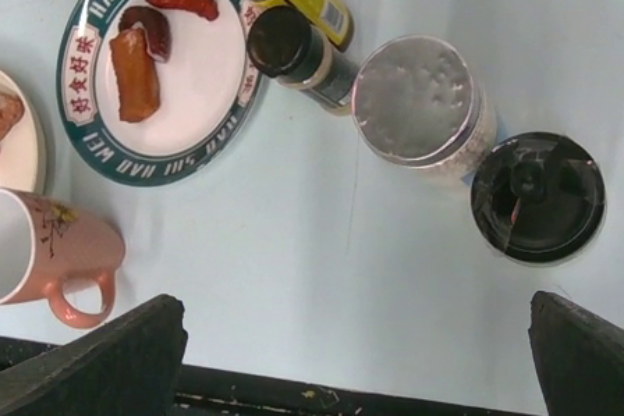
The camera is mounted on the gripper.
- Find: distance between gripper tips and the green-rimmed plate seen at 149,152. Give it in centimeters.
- My estimate: 38.3 cm.
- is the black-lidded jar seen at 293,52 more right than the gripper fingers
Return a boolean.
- false
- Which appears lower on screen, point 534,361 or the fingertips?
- Point 534,361 is lower in the frame.
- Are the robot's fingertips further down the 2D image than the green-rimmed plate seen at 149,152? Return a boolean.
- True.
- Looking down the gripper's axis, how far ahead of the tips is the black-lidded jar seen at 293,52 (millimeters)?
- 209 mm.
